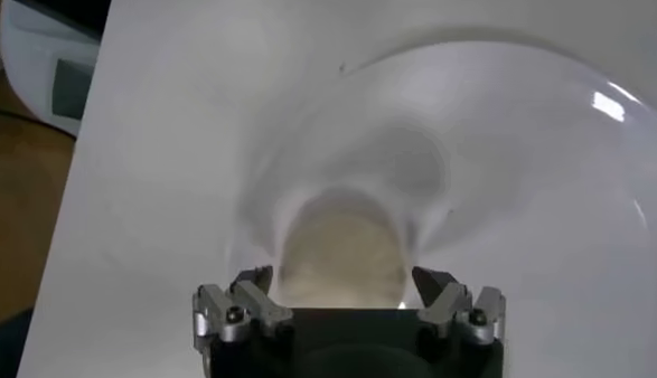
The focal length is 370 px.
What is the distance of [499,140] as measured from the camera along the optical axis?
0.819 ft

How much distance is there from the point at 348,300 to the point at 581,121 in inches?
7.70

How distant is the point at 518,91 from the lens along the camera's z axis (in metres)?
0.24

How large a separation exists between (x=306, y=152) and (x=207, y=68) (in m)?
0.10

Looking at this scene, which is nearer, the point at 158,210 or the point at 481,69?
the point at 481,69

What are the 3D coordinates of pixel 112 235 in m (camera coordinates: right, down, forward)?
(-0.156, 0.033, 0.265)

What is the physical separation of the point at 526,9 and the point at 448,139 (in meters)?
0.11

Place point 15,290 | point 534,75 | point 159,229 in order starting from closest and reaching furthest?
point 534,75, point 159,229, point 15,290

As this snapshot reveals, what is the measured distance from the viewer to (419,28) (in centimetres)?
26.3

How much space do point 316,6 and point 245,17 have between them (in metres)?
0.05

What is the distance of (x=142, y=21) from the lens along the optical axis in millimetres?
271

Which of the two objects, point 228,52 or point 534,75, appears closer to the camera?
point 534,75

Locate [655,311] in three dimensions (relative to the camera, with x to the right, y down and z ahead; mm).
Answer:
(214, 80, 242)

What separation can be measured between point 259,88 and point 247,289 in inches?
5.91

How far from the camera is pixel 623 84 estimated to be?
0.26 meters

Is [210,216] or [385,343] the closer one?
[385,343]

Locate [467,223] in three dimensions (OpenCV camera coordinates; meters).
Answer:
(0.094, 0.023, 0.252)

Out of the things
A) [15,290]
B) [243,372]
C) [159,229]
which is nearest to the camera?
[243,372]

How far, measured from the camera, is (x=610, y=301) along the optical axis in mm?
246

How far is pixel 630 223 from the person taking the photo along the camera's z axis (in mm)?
244

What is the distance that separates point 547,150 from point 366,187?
0.12 m

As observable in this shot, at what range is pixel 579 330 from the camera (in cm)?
24.7

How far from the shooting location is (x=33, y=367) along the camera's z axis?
26.1 centimetres
